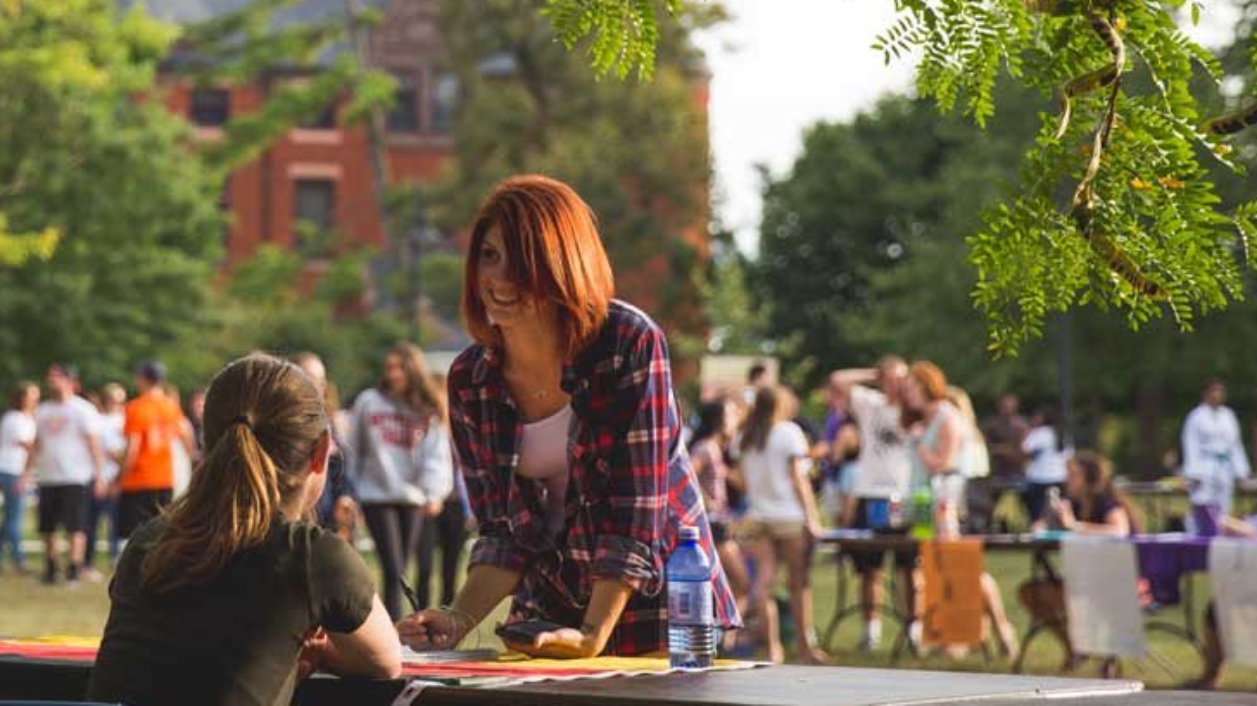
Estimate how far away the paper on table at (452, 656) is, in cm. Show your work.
Opposite edges: (404, 657), (498, 656)
Actual span: about 19.1 cm
Span in the image = sqrt((498 - 404)^2 + (657 - 656)^2) = 94 px
Focal length: about 2430 px
Distance = focal length * actual span / span in the image = 2430 * 19.1 / 94 = 493.8 cm
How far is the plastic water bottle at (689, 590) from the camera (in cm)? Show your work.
Opposite edges: (690, 529), (694, 668)
Actual span: about 28.0 cm
Span in the image = sqrt((694 - 690)^2 + (668 - 529)^2) = 139 px
Distance = focal length * actual span / span in the image = 2430 * 28.0 / 139 = 489.5 cm
